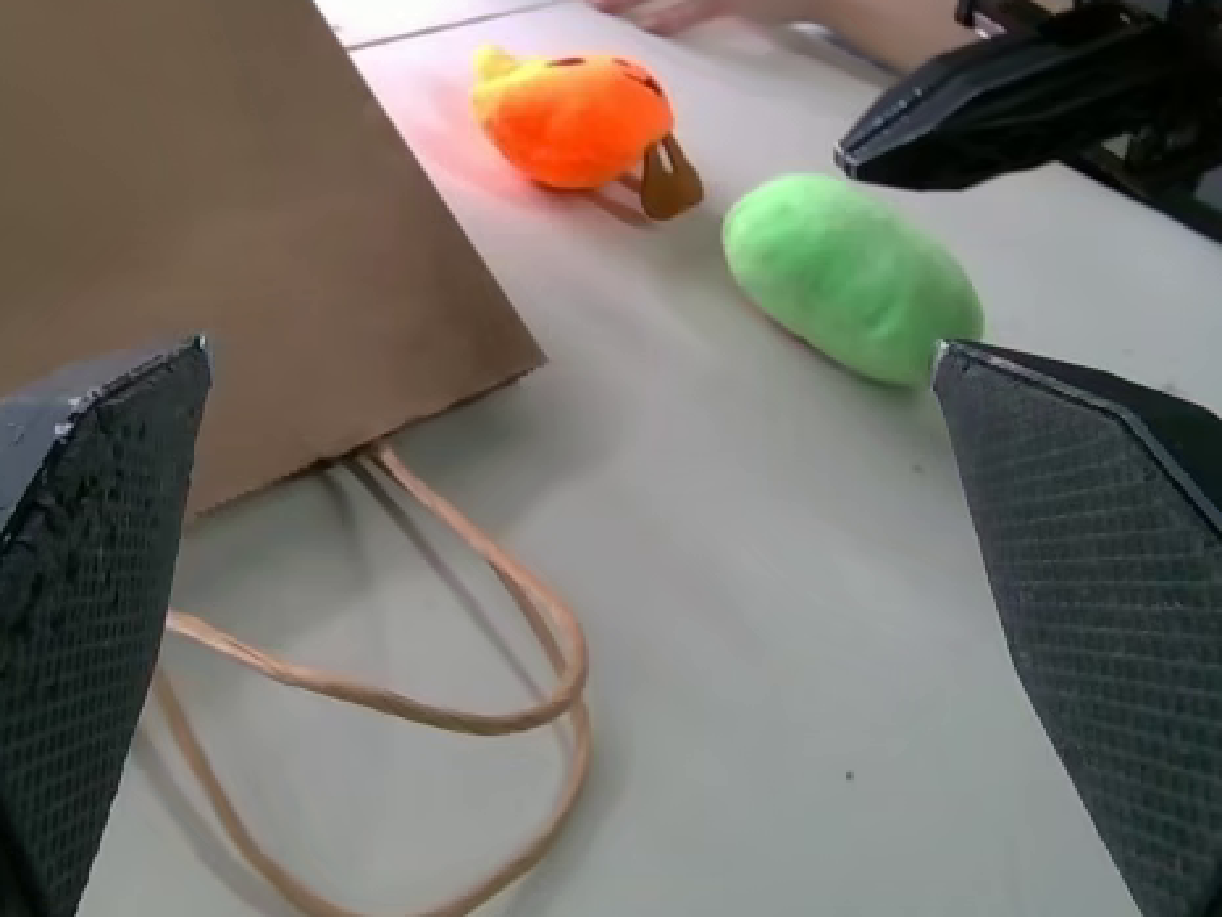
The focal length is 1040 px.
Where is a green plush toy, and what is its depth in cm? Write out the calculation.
Location: (852, 274)
Endpoints: (801, 340), (899, 216)
Apparent span = √((899 - 801)² + (340 - 216)²) = 158 px
True span ≈ 5.4 cm
Distance from the camera = focal length × true span / apparent span = 1040 × 5.4 / 158 = 35.5 cm
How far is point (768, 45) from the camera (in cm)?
70.3
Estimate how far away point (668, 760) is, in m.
0.215
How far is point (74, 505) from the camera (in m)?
0.071
